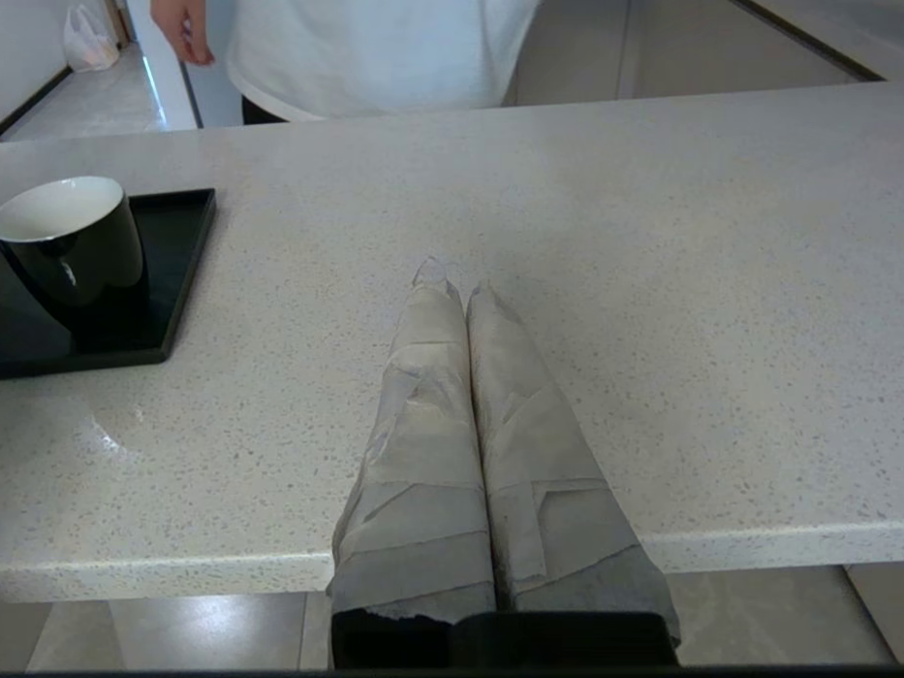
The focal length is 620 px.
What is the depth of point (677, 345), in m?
0.438
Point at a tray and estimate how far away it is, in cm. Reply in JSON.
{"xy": [16, 343], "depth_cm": 47.4}
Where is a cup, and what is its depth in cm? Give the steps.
Pixel: (55, 217)
Edge pixels: (48, 184), (97, 335)
Size in pixels = √((97 − 48)² + (335 − 184)²) = 159 px
True size ≈ 11.8 cm
Distance from the camera = focal length × true size / size in pixels = 620 × 11.8 / 159 = 46.0 cm
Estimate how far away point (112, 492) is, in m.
0.374
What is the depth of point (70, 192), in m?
0.467
